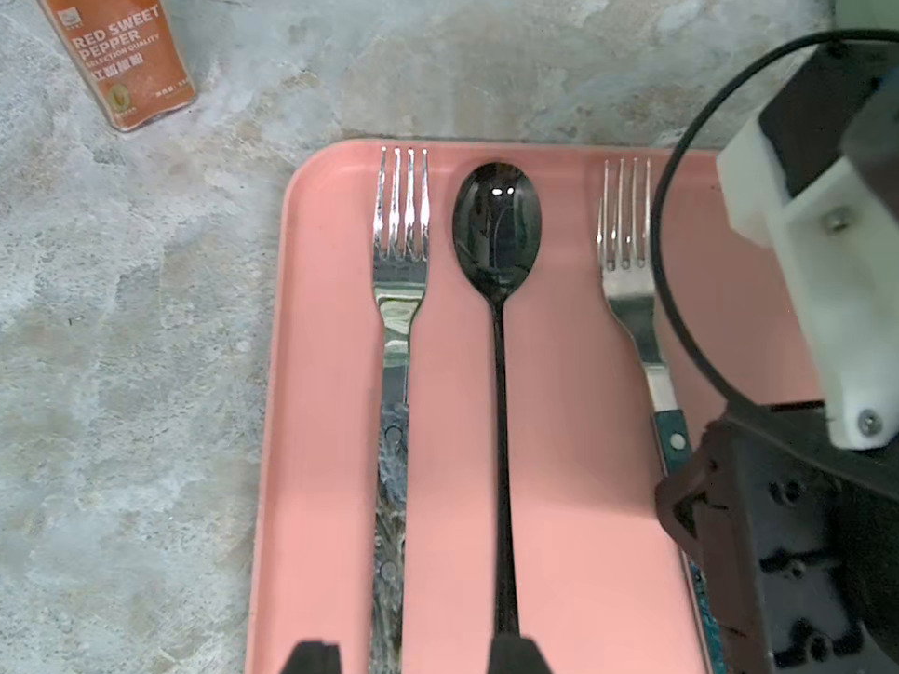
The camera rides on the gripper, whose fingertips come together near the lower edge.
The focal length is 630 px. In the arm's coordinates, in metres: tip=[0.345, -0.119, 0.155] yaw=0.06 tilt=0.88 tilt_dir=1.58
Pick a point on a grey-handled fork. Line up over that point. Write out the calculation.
Grey-handled fork: pixel (395, 344)
Spot straight below the gripper: (393, 625)
Gap right in the image ~ 0.000 m
Gap up in the image ~ 0.098 m
Image right, in the arm's axes = (cos(yaw), sin(yaw)) = (cos(0.06), sin(0.06)) = (0.998, 0.060)
Image up, in the arm's axes = (-sin(yaw), cos(yaw)) = (-0.060, 0.998)
Move = gap right * image right + gap up * image up = 0.000 * (0.998, 0.060) + 0.098 * (-0.060, 0.998) = (-0.006, 0.098) m
New position = tip + move = (0.345, -0.119) + (-0.006, 0.098) = (0.339, -0.021) m
Length of the move = sqrt((-0.006)**2 + 0.098**2) = 0.098 m
Already lined up (within 0.02 m)? 0.098 >= 0.02, so no
